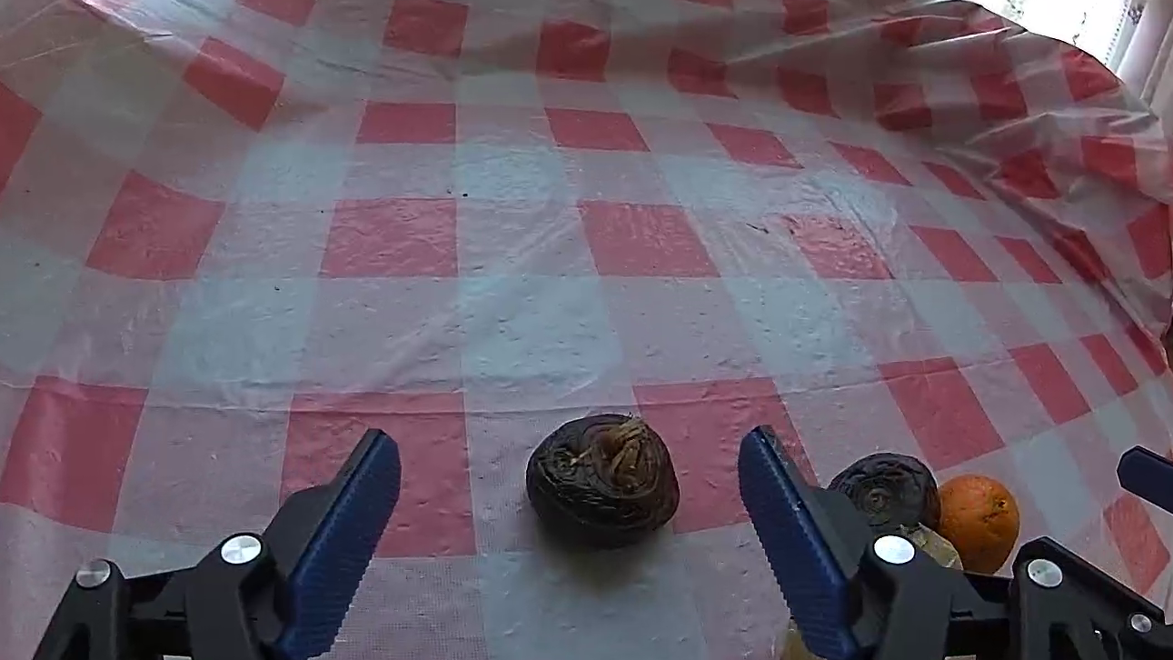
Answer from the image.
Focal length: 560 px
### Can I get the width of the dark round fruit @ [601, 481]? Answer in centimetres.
3.9 cm.

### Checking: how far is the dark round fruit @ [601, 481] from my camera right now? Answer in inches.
5.4 in.

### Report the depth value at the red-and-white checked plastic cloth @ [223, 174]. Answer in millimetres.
235 mm.

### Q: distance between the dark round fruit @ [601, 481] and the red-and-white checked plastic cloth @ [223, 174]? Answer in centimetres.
23.2 cm.

